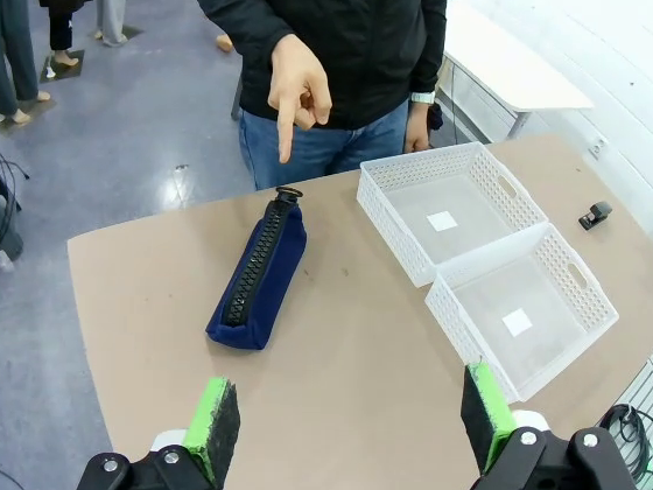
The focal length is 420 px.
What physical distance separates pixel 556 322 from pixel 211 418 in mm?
672

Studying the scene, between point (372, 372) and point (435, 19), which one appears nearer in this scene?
point (372, 372)

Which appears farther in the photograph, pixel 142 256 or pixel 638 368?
pixel 638 368

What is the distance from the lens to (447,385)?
1.753 feet

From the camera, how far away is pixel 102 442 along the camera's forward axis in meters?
1.089

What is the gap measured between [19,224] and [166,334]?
153.0 centimetres

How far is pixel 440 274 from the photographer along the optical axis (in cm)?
55.1

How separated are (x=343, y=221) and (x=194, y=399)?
1.174 feet

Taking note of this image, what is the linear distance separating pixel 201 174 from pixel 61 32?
139.3cm

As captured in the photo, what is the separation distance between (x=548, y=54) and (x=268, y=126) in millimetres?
1813

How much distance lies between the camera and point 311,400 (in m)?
0.488

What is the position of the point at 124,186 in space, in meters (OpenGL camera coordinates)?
(-0.909, 0.265, -1.737)

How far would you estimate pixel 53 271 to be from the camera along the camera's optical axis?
1.412 metres

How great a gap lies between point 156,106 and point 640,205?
2.560 m

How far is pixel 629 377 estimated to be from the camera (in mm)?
595

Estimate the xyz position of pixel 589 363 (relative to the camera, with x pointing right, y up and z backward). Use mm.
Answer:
(446, -200, -599)

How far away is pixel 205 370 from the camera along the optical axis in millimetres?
482

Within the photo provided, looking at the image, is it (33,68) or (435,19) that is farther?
(33,68)

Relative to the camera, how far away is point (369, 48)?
68.3 cm

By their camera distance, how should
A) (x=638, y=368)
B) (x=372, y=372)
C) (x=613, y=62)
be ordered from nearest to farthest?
(x=372, y=372), (x=638, y=368), (x=613, y=62)

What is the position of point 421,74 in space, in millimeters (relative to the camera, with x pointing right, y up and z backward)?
(205, 367, -841)

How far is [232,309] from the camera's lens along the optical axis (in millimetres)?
454

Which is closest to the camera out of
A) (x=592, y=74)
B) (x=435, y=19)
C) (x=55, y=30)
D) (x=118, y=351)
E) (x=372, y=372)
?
(x=118, y=351)
